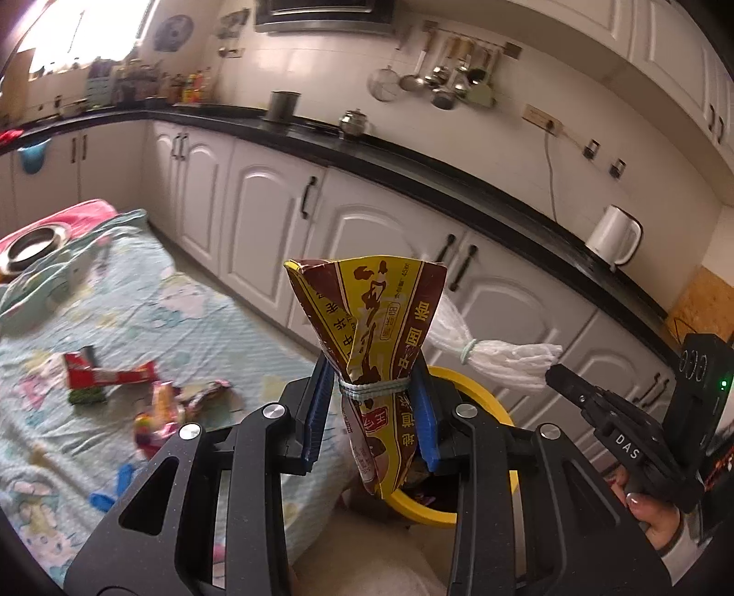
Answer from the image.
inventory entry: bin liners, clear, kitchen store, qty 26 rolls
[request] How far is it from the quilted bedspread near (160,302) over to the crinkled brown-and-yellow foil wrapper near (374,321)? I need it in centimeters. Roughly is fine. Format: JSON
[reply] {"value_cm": 35}
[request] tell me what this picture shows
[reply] two black grippers in a kitchen, with one holding a crumpled brown and yellow wrapper and the other holding a tied clear plastic bag.
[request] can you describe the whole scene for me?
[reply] it's a kitchen with white cabinets, a long black countertop and utensils hanging on the wall. in front there's a surface covered with a light blue patterned cloth with a few colorful wrappers on it, and a yellow-rimmed container beside it. two black grippers are in view, each holding a piece of packaging.
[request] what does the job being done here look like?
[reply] it looks like wrappers and other trash are being cleared off a cloth-covered surface, maybe into a bin.
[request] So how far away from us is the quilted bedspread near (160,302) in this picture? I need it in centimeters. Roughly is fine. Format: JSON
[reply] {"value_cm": 30}
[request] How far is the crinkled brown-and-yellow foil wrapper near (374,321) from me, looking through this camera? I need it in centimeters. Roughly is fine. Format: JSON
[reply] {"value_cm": 10}
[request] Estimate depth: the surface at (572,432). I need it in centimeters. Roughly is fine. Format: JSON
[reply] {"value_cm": 66}
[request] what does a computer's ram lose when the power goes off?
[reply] the data stored in it
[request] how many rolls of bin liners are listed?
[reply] there are 26 rolls of bin liners listed.
